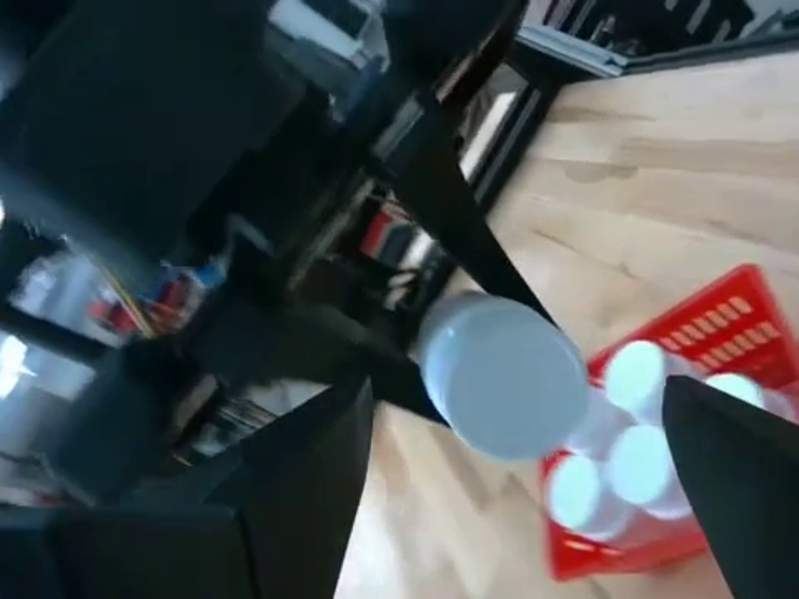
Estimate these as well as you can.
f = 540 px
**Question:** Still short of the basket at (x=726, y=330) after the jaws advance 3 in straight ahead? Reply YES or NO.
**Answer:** YES

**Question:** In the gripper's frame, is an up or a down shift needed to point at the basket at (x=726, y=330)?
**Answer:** Shift down.

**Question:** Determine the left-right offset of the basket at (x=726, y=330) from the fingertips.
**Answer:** My estimate is 12.3 cm right.

